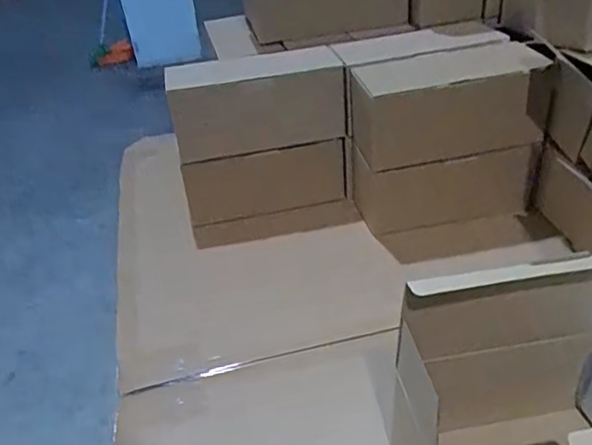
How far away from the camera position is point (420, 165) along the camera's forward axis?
68.0 cm

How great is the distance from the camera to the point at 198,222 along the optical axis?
2.497 feet

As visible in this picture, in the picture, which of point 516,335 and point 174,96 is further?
point 174,96

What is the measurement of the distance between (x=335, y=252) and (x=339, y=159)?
125 mm

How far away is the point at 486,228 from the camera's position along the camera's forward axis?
734 mm

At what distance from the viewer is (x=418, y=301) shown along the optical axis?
0.383 metres

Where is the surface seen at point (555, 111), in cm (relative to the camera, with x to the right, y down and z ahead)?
(30.7, -13.1, 66.9)

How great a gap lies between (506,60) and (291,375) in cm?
42.1

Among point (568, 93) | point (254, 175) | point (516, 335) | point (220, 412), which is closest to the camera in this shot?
point (516, 335)

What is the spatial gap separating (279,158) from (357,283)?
19.8 centimetres

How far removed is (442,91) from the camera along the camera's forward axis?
623 millimetres

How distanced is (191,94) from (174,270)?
0.871 feet

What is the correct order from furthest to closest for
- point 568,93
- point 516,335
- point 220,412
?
1. point 568,93
2. point 220,412
3. point 516,335

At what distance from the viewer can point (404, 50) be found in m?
0.706

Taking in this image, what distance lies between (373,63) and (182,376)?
17.01 inches

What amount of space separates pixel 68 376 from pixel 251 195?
45.04 inches

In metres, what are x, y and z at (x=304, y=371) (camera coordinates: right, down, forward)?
(0.008, 0.148, 0.562)

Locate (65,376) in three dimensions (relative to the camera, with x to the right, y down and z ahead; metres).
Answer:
(-0.657, 0.437, 1.612)

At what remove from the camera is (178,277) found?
0.828 metres

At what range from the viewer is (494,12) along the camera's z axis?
0.793m

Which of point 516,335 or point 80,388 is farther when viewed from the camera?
point 80,388

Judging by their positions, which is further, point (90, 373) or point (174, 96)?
point (90, 373)

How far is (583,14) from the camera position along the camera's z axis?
0.620 m
